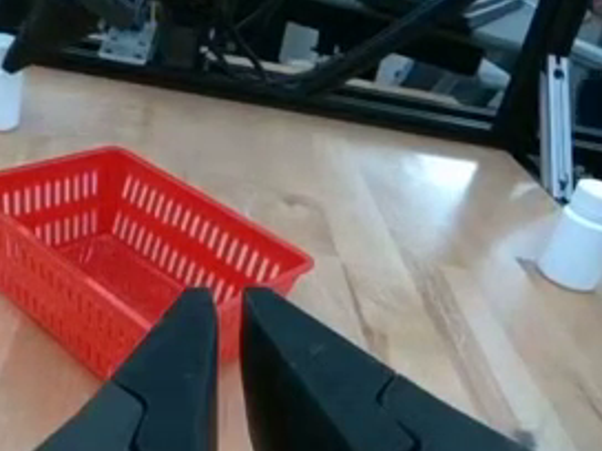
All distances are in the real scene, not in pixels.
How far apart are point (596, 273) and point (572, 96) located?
276 millimetres

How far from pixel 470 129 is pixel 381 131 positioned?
0.098 metres

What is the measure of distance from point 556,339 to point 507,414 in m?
0.098

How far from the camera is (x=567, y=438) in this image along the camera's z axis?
15.49 inches

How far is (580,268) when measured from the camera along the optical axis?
1.774 feet

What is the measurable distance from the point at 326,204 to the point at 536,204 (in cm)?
21.4

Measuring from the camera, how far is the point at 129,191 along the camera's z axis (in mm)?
424

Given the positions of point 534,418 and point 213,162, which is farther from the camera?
point 213,162

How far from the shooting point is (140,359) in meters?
0.079

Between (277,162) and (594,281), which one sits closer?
(594,281)

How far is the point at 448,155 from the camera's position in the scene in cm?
73.6

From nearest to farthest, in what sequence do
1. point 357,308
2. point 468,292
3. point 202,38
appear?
point 357,308
point 468,292
point 202,38

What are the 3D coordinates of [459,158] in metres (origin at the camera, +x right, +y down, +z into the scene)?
(0.148, -0.067, 0.737)

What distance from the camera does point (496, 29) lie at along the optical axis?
3.226 feet

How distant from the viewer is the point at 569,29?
0.745 meters

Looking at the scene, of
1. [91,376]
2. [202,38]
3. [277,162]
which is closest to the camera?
[91,376]

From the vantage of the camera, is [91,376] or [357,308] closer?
[91,376]

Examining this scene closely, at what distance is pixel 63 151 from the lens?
0.530 meters

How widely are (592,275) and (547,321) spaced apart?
0.073m

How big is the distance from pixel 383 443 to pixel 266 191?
497 mm

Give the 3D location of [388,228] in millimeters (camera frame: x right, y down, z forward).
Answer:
(62, 2, 558)

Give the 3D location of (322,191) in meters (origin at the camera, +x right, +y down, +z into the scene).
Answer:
(0.014, -0.028, 0.586)

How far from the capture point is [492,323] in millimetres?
473
